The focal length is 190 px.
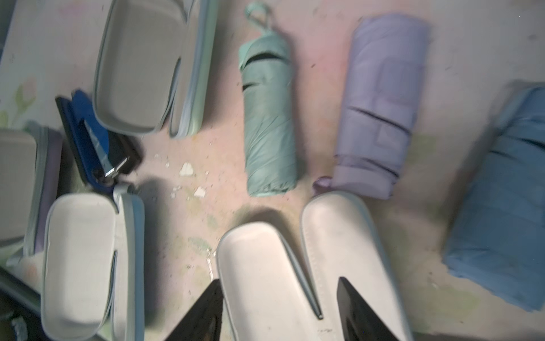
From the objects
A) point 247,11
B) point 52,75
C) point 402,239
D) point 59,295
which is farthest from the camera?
point 52,75

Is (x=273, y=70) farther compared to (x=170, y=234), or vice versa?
(x=170, y=234)

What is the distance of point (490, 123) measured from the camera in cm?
17.9

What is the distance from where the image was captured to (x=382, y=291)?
175 mm

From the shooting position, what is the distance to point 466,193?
6.60 inches

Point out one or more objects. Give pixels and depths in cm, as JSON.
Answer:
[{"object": "mint umbrella", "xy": [269, 118], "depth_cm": 19.4}, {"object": "splayed cream-edged sleeve", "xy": [295, 265], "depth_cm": 21.1}]

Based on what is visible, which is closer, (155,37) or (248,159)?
(248,159)

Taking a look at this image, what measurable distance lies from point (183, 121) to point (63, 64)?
0.337 meters

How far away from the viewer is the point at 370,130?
17.5 cm

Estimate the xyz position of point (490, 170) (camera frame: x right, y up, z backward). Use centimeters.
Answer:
(17.7, 0.5, -15.7)

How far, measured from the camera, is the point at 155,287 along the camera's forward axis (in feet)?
0.844

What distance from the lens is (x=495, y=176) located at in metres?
0.154

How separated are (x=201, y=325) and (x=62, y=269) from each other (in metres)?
0.352

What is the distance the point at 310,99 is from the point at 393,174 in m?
0.116

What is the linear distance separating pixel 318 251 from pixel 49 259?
1.201 ft

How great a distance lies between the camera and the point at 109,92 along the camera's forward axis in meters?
0.257

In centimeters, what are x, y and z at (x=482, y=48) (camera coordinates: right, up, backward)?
(20.1, 11.6, -18.6)

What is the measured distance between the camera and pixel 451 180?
18.4cm
